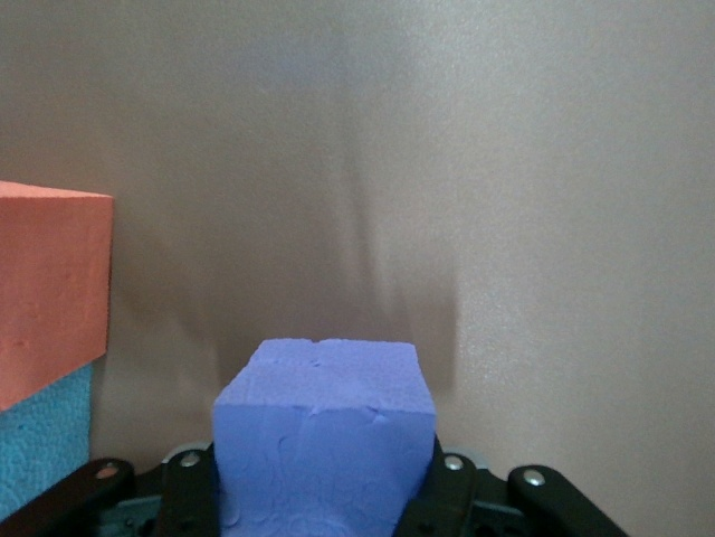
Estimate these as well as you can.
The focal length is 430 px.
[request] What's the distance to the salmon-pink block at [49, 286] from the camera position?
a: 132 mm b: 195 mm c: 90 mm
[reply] a
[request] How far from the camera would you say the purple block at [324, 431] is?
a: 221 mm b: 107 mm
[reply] b
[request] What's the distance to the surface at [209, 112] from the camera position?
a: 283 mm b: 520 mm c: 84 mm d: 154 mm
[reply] d
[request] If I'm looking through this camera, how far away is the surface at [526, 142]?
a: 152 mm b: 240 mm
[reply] a
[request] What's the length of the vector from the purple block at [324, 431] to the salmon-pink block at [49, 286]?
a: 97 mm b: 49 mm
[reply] a
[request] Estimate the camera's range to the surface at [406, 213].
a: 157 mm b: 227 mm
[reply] a
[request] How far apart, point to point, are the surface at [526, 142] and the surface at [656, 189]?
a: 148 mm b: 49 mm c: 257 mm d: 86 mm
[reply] b
